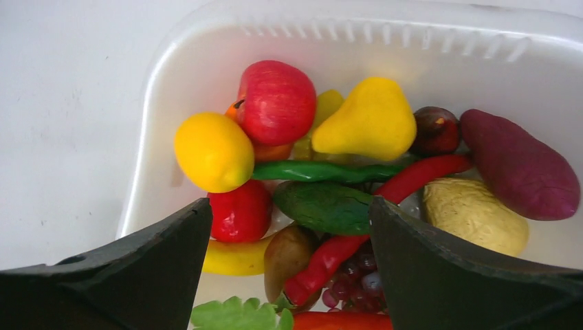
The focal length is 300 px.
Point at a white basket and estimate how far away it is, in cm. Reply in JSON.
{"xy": [489, 58], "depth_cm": 18.3}
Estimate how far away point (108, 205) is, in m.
0.481
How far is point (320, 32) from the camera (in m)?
0.212
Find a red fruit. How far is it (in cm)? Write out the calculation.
Pixel: (276, 113)
Endpoints: (275, 146), (278, 61)
Span in pixels = sqrt((278 - 275)^2 + (146 - 61)^2) = 85 px
Actual span: about 7.4 cm
Distance = focal length * actual span / span in pixels = 300 * 7.4 / 85 = 26.1 cm
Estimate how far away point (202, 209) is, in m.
0.132
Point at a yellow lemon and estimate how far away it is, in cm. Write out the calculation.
Pixel: (213, 147)
Endpoints: (189, 117), (238, 186)
Span in pixels = sqrt((238 - 189)^2 + (186 - 117)^2) = 85 px
Actual span: about 7.4 cm
Distance = focal length * actual span / span in pixels = 300 * 7.4 / 85 = 26.1 cm
